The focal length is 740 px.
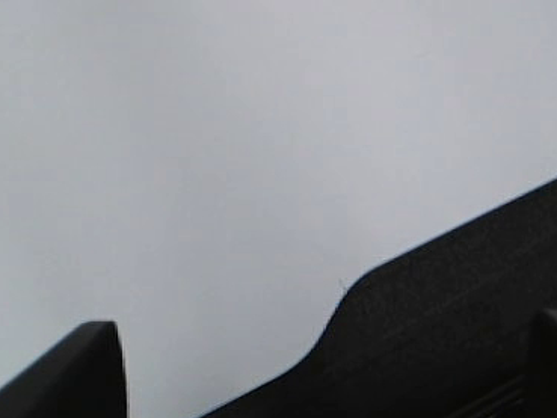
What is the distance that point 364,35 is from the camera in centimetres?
39.2

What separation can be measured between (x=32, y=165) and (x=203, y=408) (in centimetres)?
13.9

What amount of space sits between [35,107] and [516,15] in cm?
25.8

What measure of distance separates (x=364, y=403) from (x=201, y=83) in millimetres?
740

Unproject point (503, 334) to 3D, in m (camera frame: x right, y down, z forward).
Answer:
(0.322, 0.179, 1.064)

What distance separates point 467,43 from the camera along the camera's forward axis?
15.59 inches

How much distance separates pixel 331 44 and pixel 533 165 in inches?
4.86

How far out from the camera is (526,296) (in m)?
1.079

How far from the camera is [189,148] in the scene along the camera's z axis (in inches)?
14.54

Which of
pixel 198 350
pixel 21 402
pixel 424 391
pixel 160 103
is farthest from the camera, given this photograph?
pixel 424 391

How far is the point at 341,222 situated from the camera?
1.203 feet

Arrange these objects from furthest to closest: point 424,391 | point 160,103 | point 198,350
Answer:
point 424,391, point 160,103, point 198,350

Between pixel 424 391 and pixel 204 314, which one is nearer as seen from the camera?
pixel 204 314

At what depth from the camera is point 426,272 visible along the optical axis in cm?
107.1

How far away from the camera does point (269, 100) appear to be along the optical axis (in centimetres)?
37.9

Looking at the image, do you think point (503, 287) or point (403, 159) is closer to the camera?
point (403, 159)

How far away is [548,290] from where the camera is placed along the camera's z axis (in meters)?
1.085

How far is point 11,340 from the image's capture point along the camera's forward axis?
342 mm

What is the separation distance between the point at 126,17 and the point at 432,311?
77.8 centimetres

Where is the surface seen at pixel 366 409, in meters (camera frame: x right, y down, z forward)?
(0.119, 0.271, 1.021)

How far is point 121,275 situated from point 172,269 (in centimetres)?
2.3

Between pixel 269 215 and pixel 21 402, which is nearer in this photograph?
pixel 21 402

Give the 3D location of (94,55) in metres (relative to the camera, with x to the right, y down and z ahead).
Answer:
(-0.092, -0.077, 0.377)
